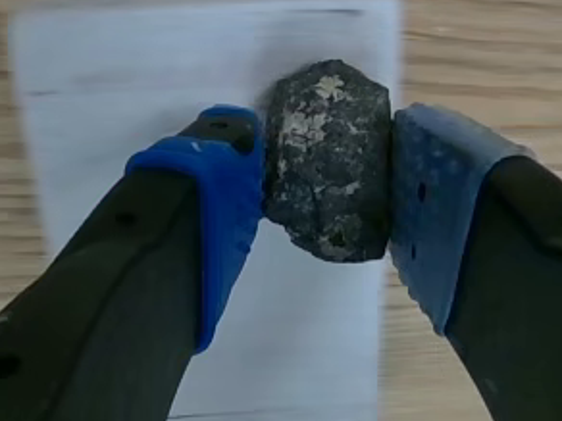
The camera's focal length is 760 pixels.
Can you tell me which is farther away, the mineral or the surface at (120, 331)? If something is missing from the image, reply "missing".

That's the mineral.

